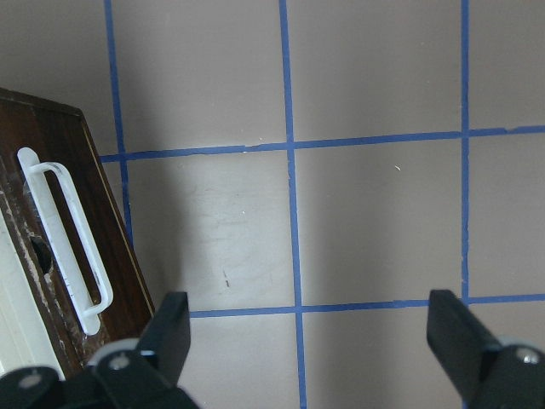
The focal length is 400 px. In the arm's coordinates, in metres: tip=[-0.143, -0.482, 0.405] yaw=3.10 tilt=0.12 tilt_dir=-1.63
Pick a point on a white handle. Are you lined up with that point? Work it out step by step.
White handle: at (88, 311)
Spot straight below the gripper: (293, 206)
Error right in the image ~ -0.211 m
Error up in the image ~ -0.090 m
Image right, in the arm's axes = (cos(yaw), sin(yaw)) = (cos(3.10), sin(3.10)) = (-0.999, 0.042)
Image up, in the arm's axes = (-sin(yaw), cos(yaw)) = (-0.042, -0.999)
Move = error right * image right + error up * image up = -0.211 * (-0.999, 0.042) + (-0.090) * (-0.042, -0.999) = (0.215, 0.081) m
Goal = tip + move = (-0.143, -0.482) + (0.215, 0.081) = (0.072, -0.401) m
Distance to move = sqrt(0.215**2 + 0.081**2) = 0.230 m
Lined up (within 0.02 m)? 0.230 >= 0.02, so no
